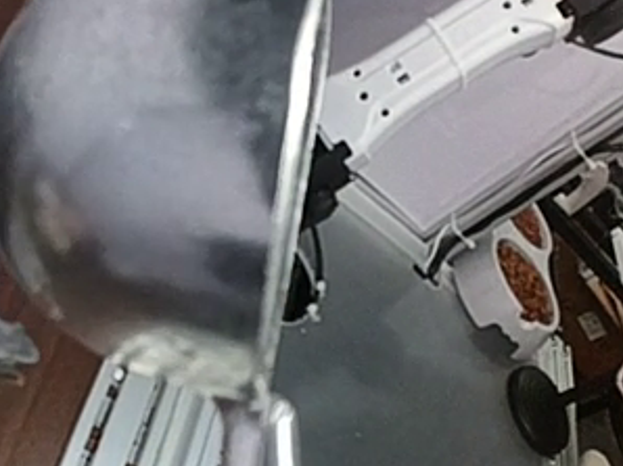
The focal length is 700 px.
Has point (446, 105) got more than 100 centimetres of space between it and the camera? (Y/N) N.
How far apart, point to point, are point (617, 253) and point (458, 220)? 63.3 centimetres.
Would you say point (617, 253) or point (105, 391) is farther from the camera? Point (617, 253).
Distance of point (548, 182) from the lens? 70.9 centimetres.
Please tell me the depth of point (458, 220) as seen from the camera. 78.2 centimetres.
